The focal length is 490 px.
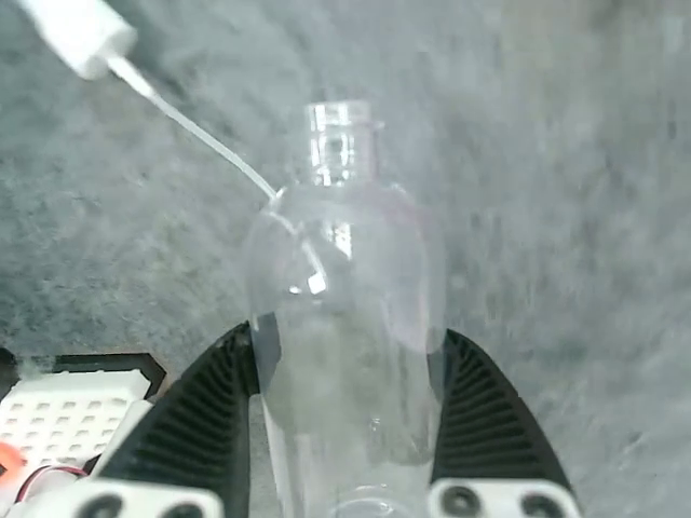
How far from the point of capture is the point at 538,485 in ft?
0.26

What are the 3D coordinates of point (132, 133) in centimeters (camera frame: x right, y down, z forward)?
(-8.4, -4.7, 18.3)

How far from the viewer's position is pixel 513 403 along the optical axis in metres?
0.10

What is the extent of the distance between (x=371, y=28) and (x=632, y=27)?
0.304ft

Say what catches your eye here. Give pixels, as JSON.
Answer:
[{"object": "clear bottle", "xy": [342, 281]}]

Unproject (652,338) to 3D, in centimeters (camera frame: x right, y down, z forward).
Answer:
(13.5, 3.6, 22.2)

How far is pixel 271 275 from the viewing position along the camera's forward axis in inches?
7.99

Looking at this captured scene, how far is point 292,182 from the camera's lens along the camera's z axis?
19.1 centimetres

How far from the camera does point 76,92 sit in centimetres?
17.8

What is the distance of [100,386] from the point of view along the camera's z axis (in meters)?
0.21

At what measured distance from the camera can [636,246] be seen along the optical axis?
205mm

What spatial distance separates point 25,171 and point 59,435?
4.41 inches

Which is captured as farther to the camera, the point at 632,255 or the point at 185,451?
the point at 632,255

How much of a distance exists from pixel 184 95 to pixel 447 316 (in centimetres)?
13.9

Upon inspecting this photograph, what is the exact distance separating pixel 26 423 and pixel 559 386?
9.33 inches

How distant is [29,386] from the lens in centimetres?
20.7

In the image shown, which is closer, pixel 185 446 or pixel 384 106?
pixel 185 446
